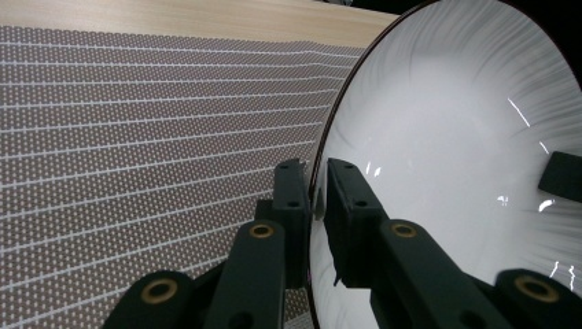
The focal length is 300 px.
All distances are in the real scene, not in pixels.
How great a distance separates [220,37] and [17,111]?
0.404ft

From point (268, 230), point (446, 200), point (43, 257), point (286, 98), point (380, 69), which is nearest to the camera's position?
point (268, 230)

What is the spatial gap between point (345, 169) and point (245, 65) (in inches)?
5.34

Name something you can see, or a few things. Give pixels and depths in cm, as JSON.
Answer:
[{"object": "plate", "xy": [445, 137], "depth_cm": 17.2}]

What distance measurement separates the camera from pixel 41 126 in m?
0.132

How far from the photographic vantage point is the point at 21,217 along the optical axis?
11.3cm

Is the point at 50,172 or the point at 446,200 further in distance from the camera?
the point at 446,200

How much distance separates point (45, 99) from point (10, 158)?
0.109 ft

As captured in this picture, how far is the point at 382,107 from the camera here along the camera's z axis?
155 millimetres

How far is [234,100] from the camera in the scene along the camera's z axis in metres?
0.183

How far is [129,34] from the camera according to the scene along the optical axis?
17.7 cm

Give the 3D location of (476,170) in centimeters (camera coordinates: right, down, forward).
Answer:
(11.1, 0.3, 17.6)

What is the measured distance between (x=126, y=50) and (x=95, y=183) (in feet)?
0.280

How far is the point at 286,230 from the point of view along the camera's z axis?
0.077 metres

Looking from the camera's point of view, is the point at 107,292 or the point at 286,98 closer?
the point at 107,292

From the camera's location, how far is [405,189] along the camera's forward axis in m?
0.161

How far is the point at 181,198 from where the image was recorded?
141 mm

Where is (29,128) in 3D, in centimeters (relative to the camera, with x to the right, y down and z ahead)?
(-11.5, -1.6, 12.9)
